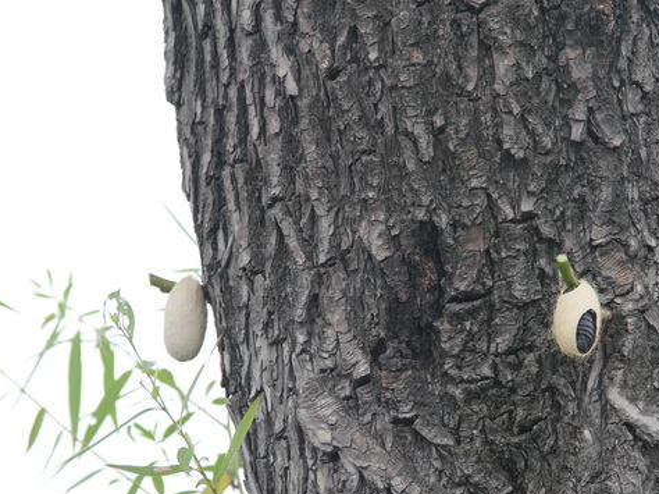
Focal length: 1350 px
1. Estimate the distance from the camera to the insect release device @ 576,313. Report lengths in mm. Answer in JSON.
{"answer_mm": 678}
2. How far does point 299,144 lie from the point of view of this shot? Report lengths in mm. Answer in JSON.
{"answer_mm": 717}
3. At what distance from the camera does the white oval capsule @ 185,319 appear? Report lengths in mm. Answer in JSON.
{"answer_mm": 770}
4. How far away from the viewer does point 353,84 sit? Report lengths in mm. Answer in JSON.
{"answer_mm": 703}
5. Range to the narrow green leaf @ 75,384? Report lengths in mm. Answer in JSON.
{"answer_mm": 728}
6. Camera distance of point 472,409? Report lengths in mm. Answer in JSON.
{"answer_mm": 712}
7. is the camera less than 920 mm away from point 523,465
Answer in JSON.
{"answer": true}
